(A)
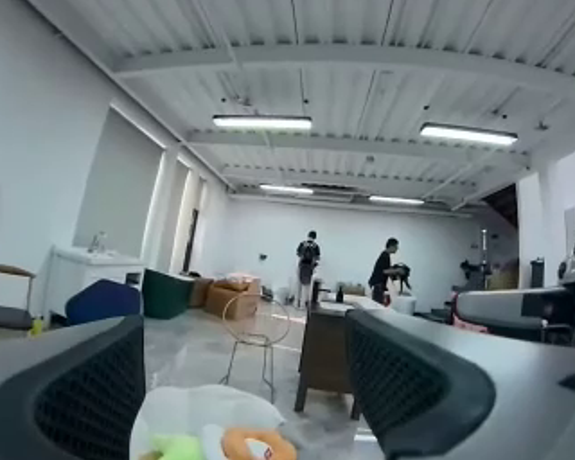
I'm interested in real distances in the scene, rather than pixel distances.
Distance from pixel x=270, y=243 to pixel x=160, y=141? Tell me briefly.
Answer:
I'd say 2.68 m.
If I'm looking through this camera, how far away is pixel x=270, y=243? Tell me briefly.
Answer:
I'd say 5.11 m.
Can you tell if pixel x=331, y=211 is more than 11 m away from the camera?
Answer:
no
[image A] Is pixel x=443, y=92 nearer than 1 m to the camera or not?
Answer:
no
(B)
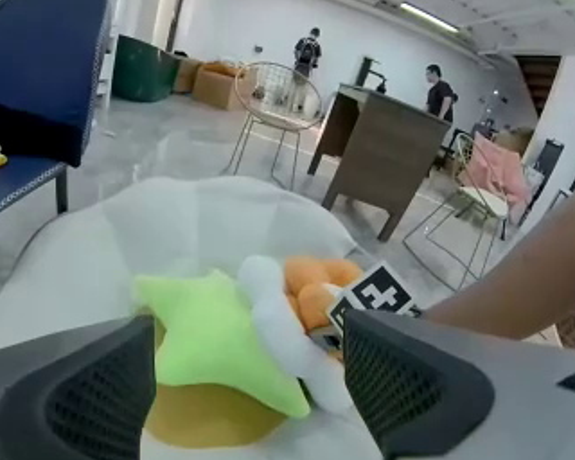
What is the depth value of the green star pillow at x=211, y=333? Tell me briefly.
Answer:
Approximately 0.42 m.
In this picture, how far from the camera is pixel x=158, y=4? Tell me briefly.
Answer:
I'd say 2.67 m.
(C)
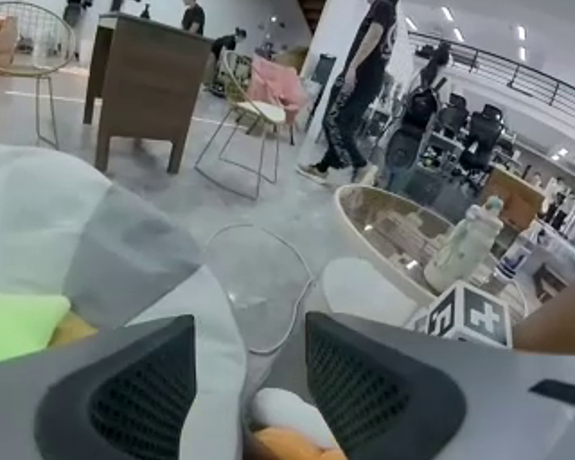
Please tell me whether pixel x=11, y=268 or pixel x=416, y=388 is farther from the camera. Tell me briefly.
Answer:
Pixel x=11, y=268, I'd say.
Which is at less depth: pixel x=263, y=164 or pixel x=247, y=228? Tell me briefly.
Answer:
Should be pixel x=247, y=228.
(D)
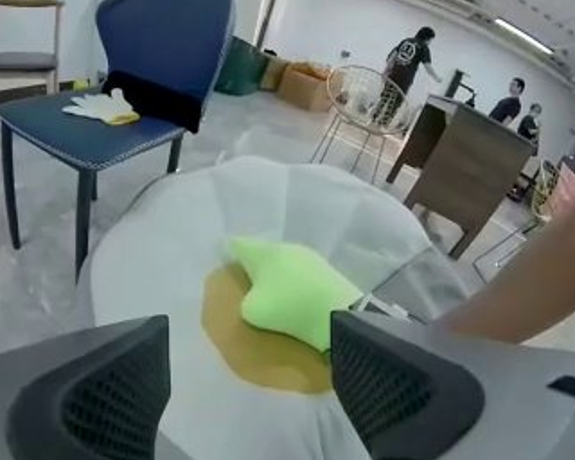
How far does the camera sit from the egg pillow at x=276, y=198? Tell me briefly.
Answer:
Around 0.79 m.
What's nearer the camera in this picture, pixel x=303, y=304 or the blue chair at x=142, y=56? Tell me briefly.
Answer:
Pixel x=303, y=304 is closer.
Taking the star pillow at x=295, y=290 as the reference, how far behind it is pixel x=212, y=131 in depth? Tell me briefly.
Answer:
My estimate is 1.22 m.
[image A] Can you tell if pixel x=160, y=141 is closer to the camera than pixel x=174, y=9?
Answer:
no
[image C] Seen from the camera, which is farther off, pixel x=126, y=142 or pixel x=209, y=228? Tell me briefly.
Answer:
Probably pixel x=126, y=142.
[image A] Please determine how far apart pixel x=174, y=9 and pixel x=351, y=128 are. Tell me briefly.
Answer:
It's about 2.62 m.
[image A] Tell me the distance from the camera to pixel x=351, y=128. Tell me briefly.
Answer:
It's about 3.49 m away.
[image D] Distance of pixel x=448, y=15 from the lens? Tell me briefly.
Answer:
Close to 3.58 m.
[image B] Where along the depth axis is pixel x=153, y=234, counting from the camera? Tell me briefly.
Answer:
I'd say 0.61 m.
